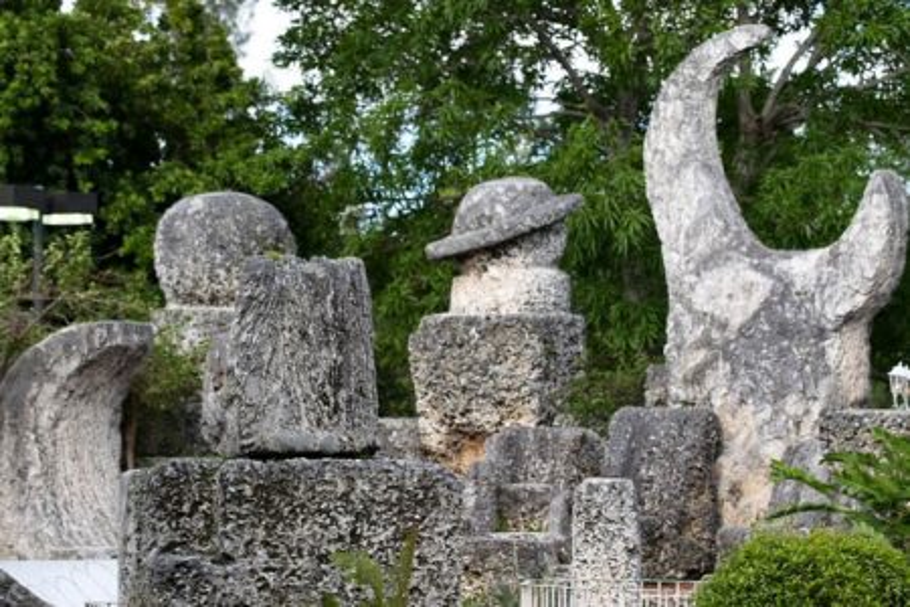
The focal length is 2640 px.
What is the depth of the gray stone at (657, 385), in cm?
2062.5
